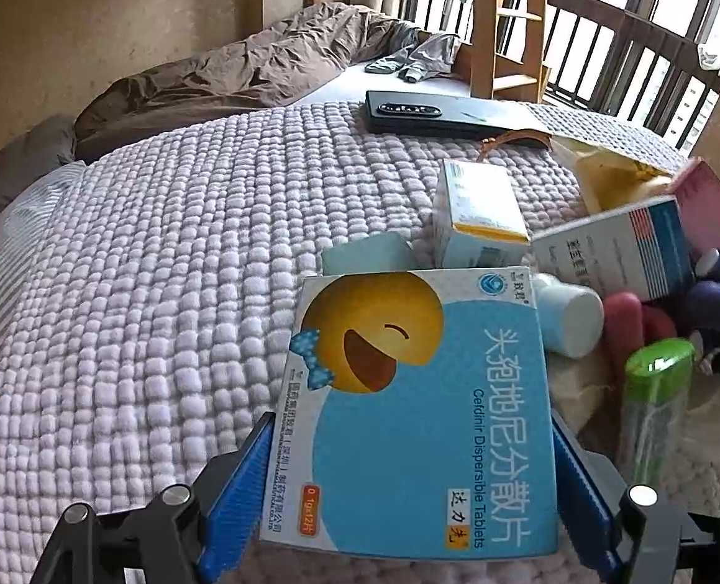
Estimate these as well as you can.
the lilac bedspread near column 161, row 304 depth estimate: 17 centimetres
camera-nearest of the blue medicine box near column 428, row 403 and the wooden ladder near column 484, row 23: The blue medicine box
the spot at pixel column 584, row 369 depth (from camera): 12 centimetres
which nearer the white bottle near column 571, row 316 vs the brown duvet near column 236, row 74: The white bottle
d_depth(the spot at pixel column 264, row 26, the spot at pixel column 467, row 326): 181 centimetres
